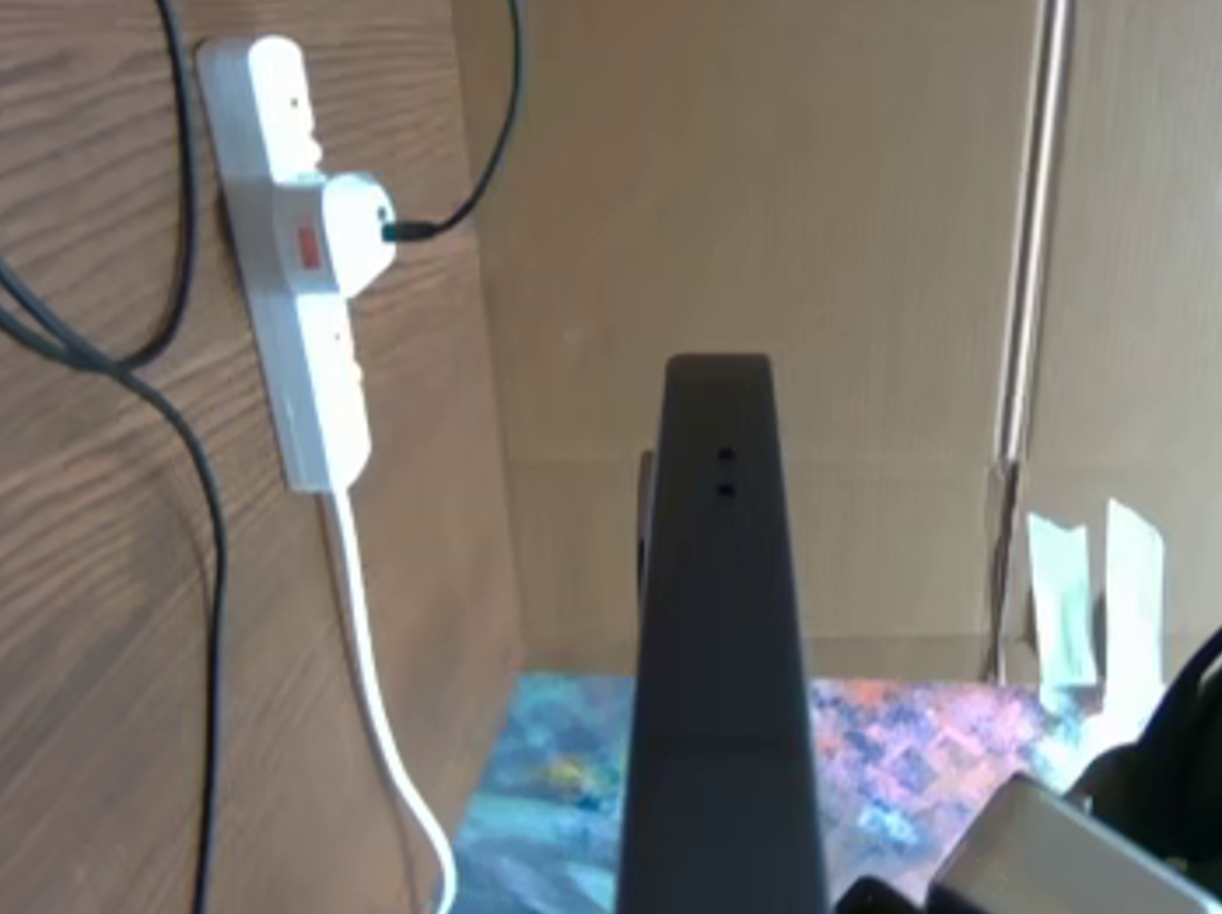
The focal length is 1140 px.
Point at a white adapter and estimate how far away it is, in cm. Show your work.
Location: (306, 215)
Endpoints: (272, 35), (363, 467)
Span in the image = √((363 − 272)² + (467 − 35)²) = 441 px
Actual span ≈ 20.4 cm
Depth = focal length × actual span ÷ span in the image = 1140 × 20.4 ÷ 441 = 52.7 cm
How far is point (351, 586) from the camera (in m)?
0.632
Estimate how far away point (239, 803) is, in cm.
51.9
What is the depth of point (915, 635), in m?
1.067
